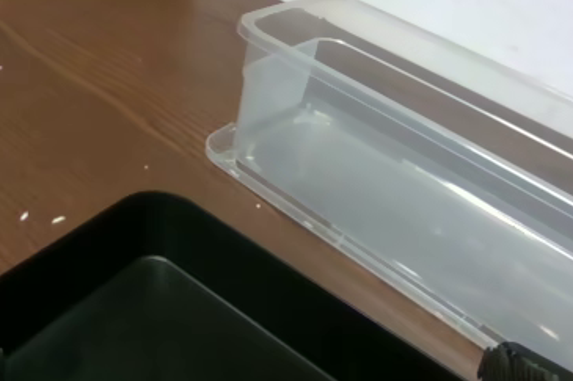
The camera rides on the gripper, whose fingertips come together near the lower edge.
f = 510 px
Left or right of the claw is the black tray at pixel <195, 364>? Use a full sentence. Compared with the jaws, the black tray at pixel <195, 364> is off to the left.
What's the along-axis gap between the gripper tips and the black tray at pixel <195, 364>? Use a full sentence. The gripper's remaining advance to be level with the black tray at pixel <195, 364> is 10.7 cm.
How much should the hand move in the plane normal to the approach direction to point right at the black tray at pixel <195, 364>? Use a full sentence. The alignment correction needed for the black tray at pixel <195, 364> in the gripper's own frame is 2.3 cm left and 10.6 cm down.
